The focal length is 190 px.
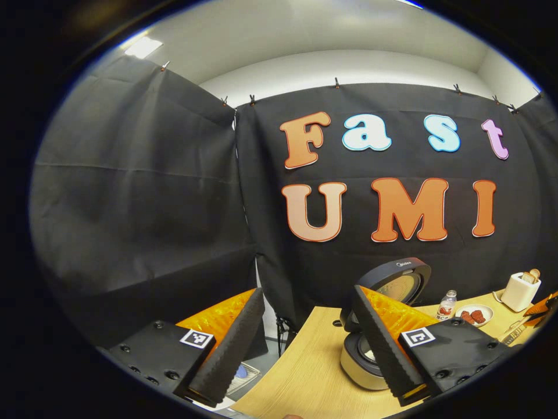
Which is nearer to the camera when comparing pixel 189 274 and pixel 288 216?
pixel 189 274

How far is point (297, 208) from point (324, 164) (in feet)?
0.89

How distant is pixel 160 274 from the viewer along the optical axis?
0.48 m

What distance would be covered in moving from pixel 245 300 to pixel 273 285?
1.01 m

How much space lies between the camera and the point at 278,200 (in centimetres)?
97.9

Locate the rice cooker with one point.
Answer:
[365,364]

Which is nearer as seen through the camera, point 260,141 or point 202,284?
point 202,284

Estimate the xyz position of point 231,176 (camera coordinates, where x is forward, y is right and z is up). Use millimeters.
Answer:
(955, -259, 197)

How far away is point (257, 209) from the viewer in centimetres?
100.8

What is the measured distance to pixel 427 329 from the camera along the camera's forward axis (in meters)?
0.05

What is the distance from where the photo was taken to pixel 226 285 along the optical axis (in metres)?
0.77

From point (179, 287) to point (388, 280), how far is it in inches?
25.37

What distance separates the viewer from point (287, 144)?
91.0 cm

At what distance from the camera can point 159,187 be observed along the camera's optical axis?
1.805ft

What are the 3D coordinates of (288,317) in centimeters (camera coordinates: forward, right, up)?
(105.8, 3.5, -82.3)

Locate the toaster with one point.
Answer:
(520, 289)

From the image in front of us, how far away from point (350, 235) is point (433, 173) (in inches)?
20.27

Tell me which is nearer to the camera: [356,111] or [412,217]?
[412,217]

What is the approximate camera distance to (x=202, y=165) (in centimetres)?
77.0
